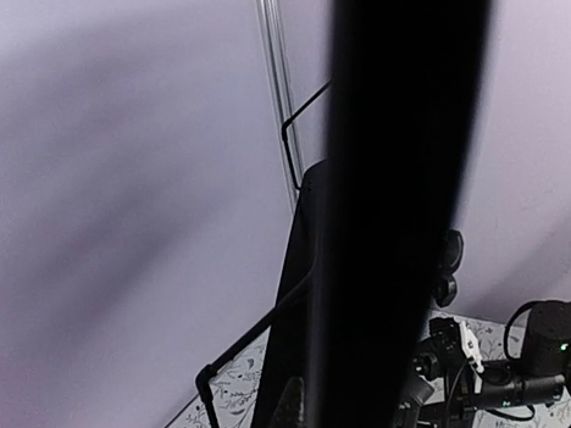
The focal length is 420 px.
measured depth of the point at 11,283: 438 millimeters
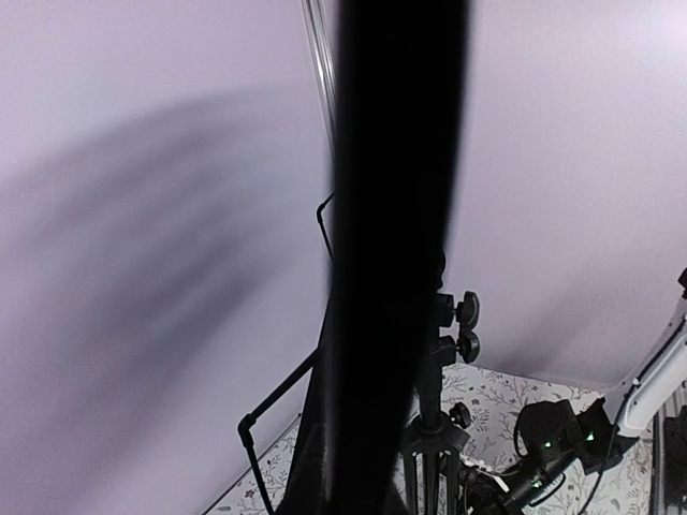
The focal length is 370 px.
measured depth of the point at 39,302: 326 millimeters
